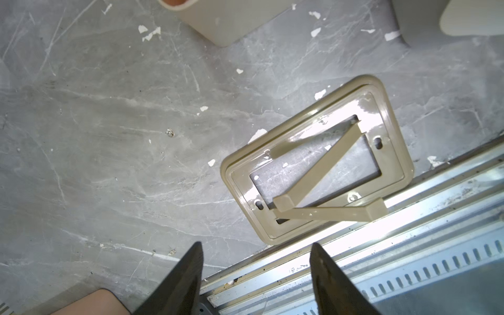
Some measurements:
In the left-right direction, how far is the metal rail at <409, 245> from the fingers in cm? Format: JSON Use signs: + is right. Answer: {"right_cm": 18.9}
Project the fingertip-to-metal rail at <409, 245> vector onto the approach axis: how long is it in cm? Format: JSON Answer: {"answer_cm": 7.9}
